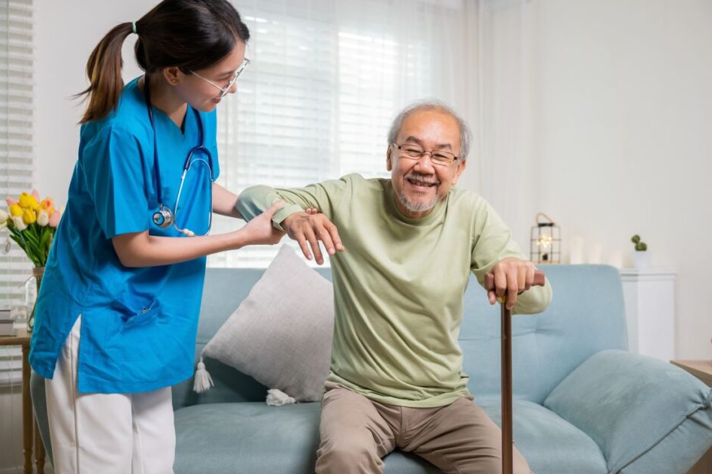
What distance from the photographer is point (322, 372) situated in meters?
2.22

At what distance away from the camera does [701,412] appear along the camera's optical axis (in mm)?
1793

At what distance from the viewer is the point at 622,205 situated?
353 centimetres

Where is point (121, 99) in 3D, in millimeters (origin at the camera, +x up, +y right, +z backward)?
(264, -450, -1267)

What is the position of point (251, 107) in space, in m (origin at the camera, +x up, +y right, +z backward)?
(0.67, -0.54, -3.41)

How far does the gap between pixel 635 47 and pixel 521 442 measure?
98.0 inches

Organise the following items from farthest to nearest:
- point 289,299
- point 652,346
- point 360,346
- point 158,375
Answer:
point 652,346 > point 289,299 > point 360,346 > point 158,375

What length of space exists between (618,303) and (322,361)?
1111 mm

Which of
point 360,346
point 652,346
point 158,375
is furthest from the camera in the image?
point 652,346

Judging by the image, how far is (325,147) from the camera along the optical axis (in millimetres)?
3630

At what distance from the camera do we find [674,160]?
330 cm

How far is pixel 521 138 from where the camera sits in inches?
154

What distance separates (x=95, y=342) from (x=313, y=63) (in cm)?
260

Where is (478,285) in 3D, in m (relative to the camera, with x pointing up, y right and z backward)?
(-0.18, 0.45, -2.41)

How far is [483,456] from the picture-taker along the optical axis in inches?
62.7

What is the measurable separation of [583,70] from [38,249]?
296cm

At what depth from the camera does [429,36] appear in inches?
152

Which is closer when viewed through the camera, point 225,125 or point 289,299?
point 289,299

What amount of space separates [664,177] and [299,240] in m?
2.55

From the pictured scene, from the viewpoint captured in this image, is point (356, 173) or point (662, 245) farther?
point (662, 245)

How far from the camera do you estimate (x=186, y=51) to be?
4.04 ft

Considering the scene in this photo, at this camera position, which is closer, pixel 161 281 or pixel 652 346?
pixel 161 281

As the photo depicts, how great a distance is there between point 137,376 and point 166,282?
192mm
